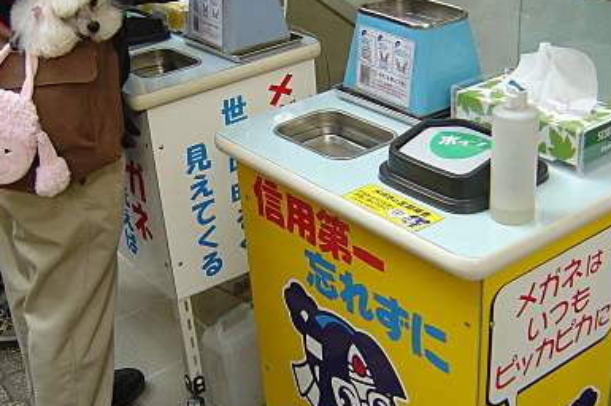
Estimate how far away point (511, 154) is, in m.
1.422
